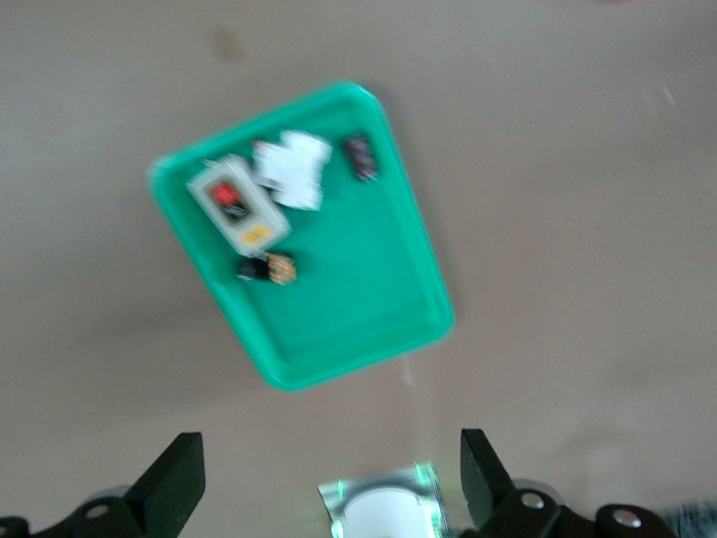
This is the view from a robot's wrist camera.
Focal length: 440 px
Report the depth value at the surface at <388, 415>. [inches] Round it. Close to 26 in.
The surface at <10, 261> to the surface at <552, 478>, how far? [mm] They're about 854 mm apart.
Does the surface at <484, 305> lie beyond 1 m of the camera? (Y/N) N.
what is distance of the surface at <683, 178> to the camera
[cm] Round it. About 53 cm.
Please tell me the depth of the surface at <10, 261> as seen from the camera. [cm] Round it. 52 cm.
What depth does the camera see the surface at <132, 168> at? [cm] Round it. I'd estimate 48 cm.
